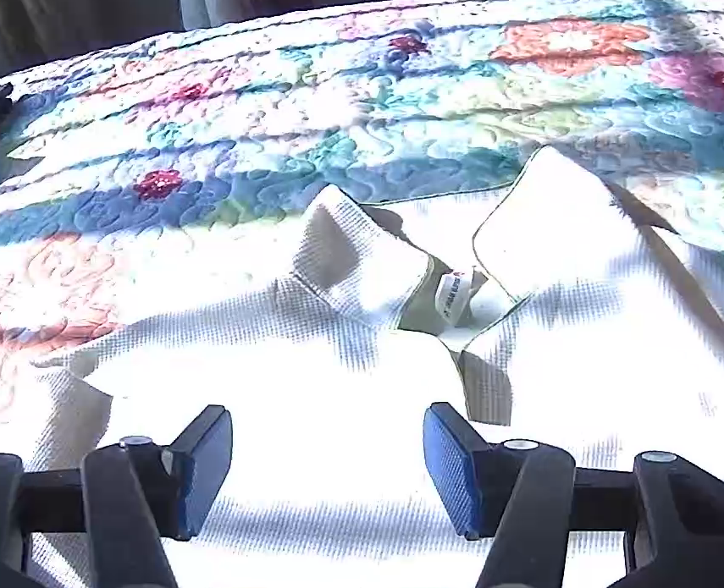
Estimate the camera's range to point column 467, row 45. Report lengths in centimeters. 64.0 centimeters
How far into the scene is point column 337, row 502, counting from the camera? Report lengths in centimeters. 25.8 centimeters
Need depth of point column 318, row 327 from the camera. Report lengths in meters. 0.334 meters
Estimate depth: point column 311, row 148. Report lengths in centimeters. 51.5 centimeters
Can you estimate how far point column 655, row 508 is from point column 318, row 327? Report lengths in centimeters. 26.6 centimeters
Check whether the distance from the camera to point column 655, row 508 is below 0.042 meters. No
